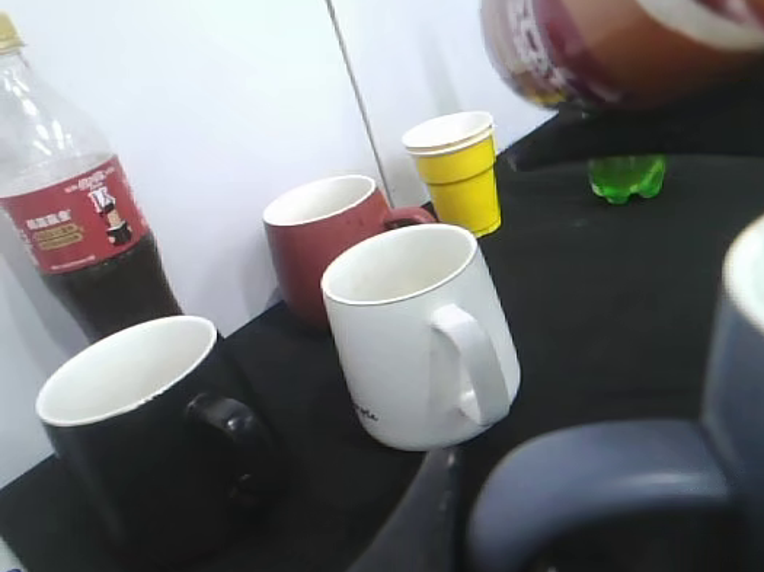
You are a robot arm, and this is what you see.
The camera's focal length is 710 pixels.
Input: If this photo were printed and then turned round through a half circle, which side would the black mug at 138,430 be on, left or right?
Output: right
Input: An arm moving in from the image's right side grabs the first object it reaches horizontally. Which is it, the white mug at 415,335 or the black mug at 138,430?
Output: the white mug
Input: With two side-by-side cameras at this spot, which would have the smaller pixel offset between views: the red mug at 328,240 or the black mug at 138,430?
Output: the red mug
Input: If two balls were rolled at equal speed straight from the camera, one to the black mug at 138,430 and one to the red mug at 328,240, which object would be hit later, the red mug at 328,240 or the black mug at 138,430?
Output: the red mug
